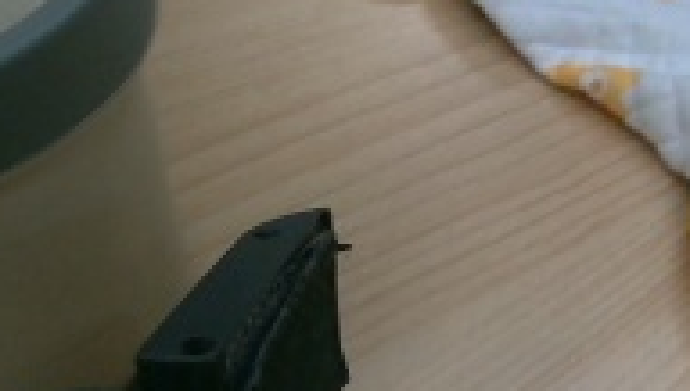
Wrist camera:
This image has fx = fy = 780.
**Question:** distance from camera to the point at (612, 112)? Answer in a sentence.
**Answer:** It's about 21.8 cm away.

**Question:** Is it the case that the point at (454, 87) is closer to the camera than the point at (458, 220)?
**Answer:** no

**Question:** Which one is farther, camera-wise: the point at (576, 328) or the point at (418, 52)? Tell me briefly.
**Answer:** Farther: the point at (418, 52)

**Question:** From where this photo was taken, how far away is the point at (177, 105)? Tell me briefly.
**Answer:** Somewhere near 22.5 cm.

